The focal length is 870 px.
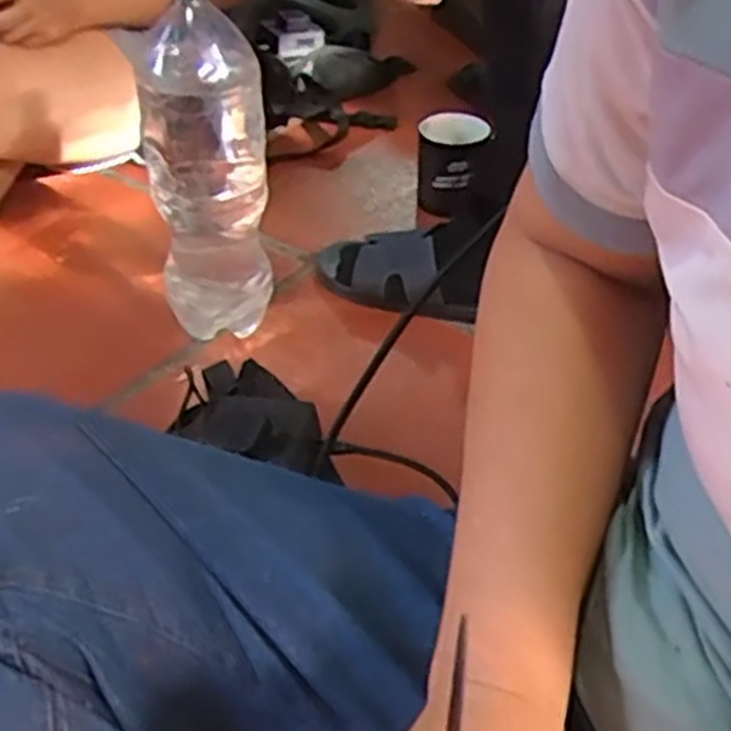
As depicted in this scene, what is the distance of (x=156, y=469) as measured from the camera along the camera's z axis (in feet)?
1.323

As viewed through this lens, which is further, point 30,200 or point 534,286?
point 30,200

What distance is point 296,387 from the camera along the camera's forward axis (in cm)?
79.2

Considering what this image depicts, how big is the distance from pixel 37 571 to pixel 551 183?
0.262m

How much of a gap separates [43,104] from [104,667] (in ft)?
2.283

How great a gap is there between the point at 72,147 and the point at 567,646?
86.7 centimetres

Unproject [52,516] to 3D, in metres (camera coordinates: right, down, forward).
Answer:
(-0.136, 0.066, 0.377)

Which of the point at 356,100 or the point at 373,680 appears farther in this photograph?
the point at 356,100

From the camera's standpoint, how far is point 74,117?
93.8 cm

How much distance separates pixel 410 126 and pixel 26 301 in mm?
595

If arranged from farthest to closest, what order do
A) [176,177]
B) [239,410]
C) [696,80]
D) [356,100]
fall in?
[356,100], [176,177], [239,410], [696,80]

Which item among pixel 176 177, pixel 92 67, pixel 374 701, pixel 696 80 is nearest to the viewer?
pixel 696 80

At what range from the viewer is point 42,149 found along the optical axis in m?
0.950

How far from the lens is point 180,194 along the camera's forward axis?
2.459ft

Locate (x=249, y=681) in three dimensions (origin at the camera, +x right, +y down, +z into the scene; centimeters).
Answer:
(-4.9, 13.4, 36.7)

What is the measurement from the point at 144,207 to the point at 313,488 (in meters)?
0.699

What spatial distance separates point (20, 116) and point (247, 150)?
0.291 meters

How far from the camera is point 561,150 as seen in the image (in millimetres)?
303

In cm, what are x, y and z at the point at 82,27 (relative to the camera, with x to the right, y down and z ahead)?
(-30.9, -36.8, 95.0)

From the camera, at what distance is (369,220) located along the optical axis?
108.0 centimetres

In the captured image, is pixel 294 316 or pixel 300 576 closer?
pixel 300 576

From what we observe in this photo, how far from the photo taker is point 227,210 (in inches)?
29.65

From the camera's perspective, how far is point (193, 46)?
0.719m
